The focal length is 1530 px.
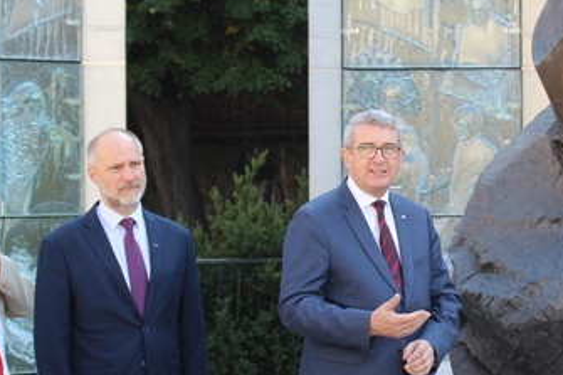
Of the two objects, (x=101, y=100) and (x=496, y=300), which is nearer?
(x=496, y=300)

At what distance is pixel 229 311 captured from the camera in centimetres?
1277

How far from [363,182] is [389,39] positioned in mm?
7530

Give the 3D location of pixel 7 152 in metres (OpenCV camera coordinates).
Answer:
(-2.03, -0.26, 11.60)

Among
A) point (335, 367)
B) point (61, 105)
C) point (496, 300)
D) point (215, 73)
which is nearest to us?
point (335, 367)

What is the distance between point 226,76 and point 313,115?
930 cm

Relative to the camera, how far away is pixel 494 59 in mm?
12538

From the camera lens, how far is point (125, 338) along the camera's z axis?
5.20 metres

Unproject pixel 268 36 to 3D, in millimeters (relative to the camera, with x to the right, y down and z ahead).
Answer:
(-178, -2065, 21105)

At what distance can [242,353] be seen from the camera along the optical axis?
12.6 metres

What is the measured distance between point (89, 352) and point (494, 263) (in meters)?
1.72

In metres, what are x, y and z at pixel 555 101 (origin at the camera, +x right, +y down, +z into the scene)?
(1.05, -0.33, 5.81)

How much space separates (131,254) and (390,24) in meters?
7.50

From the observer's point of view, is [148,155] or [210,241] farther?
[148,155]

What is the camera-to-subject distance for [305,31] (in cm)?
2159

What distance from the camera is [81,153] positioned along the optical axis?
11.8 m

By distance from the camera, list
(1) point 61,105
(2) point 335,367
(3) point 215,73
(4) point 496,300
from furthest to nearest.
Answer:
(3) point 215,73 → (1) point 61,105 → (4) point 496,300 → (2) point 335,367

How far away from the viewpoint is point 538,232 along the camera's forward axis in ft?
19.7

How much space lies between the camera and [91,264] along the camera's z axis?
17.1ft

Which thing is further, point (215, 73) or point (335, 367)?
point (215, 73)

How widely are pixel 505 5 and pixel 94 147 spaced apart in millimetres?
7826

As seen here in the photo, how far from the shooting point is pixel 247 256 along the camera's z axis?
13.2 meters

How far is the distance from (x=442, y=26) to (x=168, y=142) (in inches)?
464
